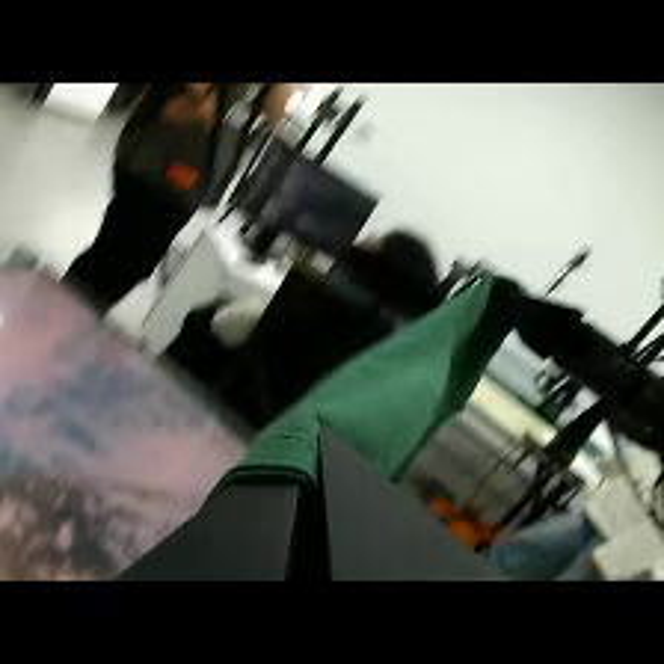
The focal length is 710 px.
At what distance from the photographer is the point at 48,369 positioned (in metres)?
1.170

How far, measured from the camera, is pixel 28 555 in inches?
32.20

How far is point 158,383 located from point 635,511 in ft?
4.931

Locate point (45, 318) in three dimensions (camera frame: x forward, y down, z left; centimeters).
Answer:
(130.0, -4.5, 48.1)

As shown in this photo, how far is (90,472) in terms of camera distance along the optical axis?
1015 millimetres

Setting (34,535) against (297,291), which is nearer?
(34,535)

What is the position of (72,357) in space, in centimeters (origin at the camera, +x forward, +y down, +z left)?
(124.6, 2.5, 41.4)

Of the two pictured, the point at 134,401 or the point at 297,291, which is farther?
the point at 297,291

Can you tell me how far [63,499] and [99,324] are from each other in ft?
1.778

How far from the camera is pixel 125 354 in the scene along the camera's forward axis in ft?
4.521

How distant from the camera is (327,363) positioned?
2.189 meters

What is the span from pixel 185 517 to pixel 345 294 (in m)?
1.186

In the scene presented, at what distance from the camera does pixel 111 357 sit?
1330 millimetres

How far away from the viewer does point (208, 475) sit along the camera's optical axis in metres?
1.201

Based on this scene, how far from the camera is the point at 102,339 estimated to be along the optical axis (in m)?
1.365

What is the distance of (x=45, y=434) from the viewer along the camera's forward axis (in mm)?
1023

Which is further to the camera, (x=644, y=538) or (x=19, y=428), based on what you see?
(x=644, y=538)

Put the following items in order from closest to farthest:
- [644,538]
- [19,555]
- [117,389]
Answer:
[19,555]
[117,389]
[644,538]

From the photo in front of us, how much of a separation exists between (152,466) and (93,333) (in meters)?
0.364

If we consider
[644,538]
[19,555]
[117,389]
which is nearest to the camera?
[19,555]

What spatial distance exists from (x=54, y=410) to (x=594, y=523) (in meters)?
1.760

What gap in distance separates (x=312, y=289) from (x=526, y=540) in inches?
40.38

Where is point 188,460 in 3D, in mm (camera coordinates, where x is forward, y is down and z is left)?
(1199, 199, 204)
